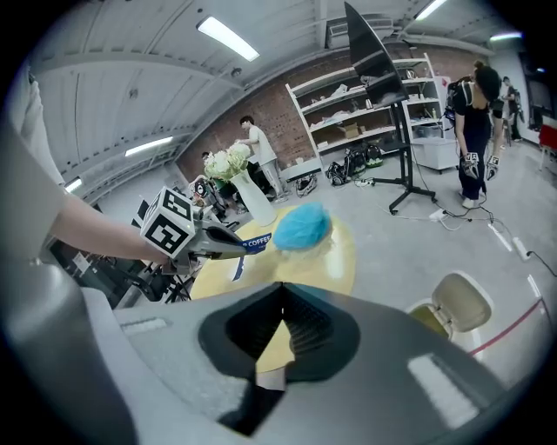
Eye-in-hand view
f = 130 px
Q1. How far back is the spot at pixel column 196, row 134 relative to the spot at pixel column 305, row 121, as seen by the camera? (Unit: metres) Answer in JSON.
A1. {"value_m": 1.01}

Q2. Find the depth of the spot at pixel column 167, row 144. (Unit: metres) Answer in JSON.
A2. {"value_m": 2.93}

Q3. Estimate the distance between the camera and the spot at pixel column 373, row 162. (Unit: metres) Answer in JSON.
A3. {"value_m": 2.02}

Q4. Tell me how far into the scene the spot at pixel column 228, row 237 sits, measured from the camera. (Unit: metres) Answer in JSON.
A4. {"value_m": 0.27}

Q5. depth from camera for the spot at pixel column 186, row 117
(Unit: metres) Answer in JSON.
A5. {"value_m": 2.45}

Q6. Find the depth of the spot at pixel column 206, row 189. (Unit: metres) Answer in JSON.
A6. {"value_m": 2.20}

Q7. What is the distance between the spot at pixel column 186, row 117 and the spot at pixel column 167, row 144, measured point to point? (Unit: metres) Answer in JSON.
A7. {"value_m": 1.17}

Q8. How long would a straight line from the spot at pixel column 196, row 134 to the spot at pixel column 373, row 162 be? (Unit: metres) Answer in JSON.
A8. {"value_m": 4.72}

